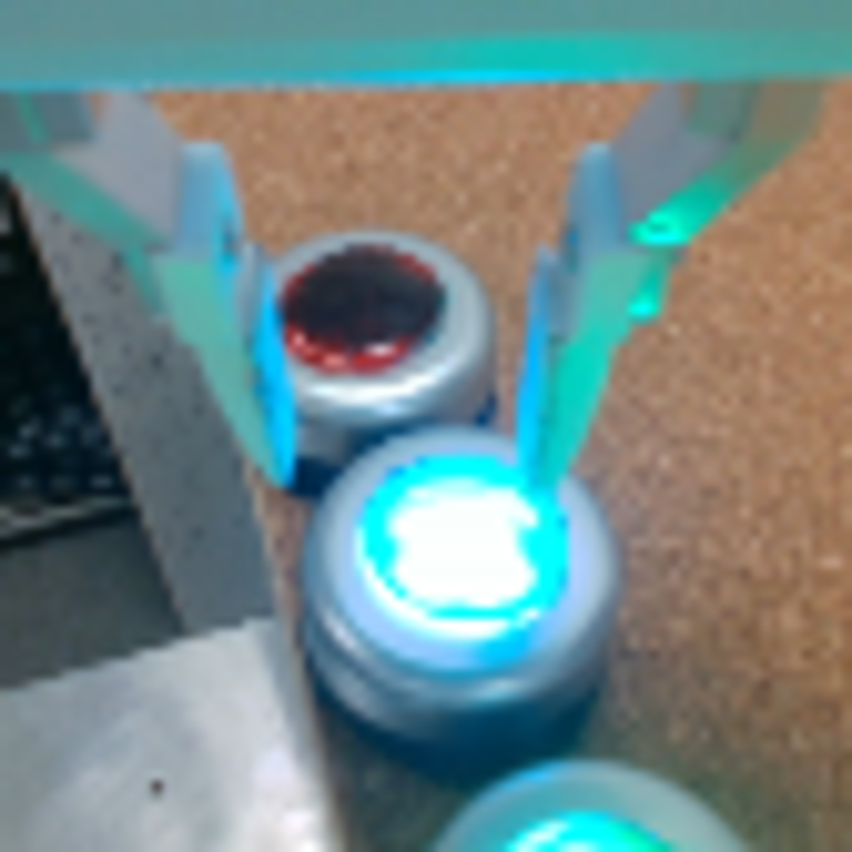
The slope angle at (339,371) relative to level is 16 deg.
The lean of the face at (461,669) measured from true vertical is 50 deg.
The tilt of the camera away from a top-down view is 40 deg.
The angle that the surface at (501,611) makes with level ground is 20 deg.
